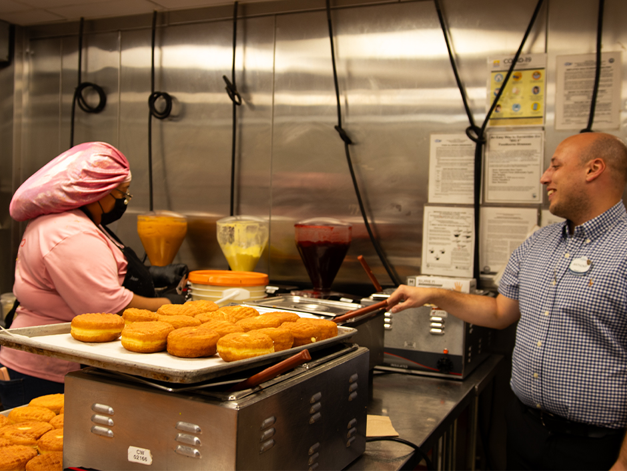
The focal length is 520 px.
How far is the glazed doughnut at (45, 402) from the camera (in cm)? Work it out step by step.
Endpoints: (31, 399), (61, 408)
Physical size ≈ 8.3 cm
Apparent size = √((61 - 31)² + (408 - 399)²) = 31 px
Depth = focal length · physical size / apparent size = 520 · 8.3 / 31 = 139.2 cm
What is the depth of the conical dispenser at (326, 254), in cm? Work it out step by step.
Endpoints: (323, 217), (323, 290)
Physical size ≈ 34.6 cm
Apparent size = 290 - 217 = 73 px
Depth = focal length · physical size / apparent size = 520 · 34.6 / 73 = 246.5 cm
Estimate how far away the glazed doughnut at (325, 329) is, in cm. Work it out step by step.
Endpoints: (296, 321), (336, 325)
Physical size ≈ 9.4 cm
Apparent size = √((336 - 296)² + (325 - 321)²) = 40 px
Depth = focal length · physical size / apparent size = 520 · 9.4 / 40 = 122.2 cm
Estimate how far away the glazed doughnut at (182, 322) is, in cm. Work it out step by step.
Endpoints: (157, 320), (200, 320)
Physical size ≈ 9.1 cm
Apparent size = 200 - 157 = 43 px
Depth = focal length · physical size / apparent size = 520 · 9.1 / 43 = 110.0 cm
